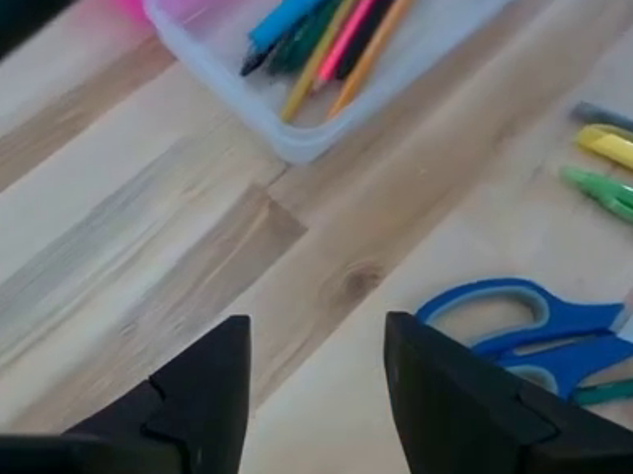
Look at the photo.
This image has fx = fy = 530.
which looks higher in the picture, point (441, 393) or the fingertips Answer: In the picture, the fingertips appear higher than point (441, 393).
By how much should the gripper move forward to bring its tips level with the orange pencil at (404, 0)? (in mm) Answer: 252 mm from the fingertips.
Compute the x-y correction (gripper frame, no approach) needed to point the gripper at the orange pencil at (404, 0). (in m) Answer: It's 0.069 m to the right and 0.087 m up.
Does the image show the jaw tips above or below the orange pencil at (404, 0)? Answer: In the image, the jaw tips are below the orange pencil at (404, 0).
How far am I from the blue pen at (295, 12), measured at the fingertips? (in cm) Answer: My estimate: 24.0 cm.
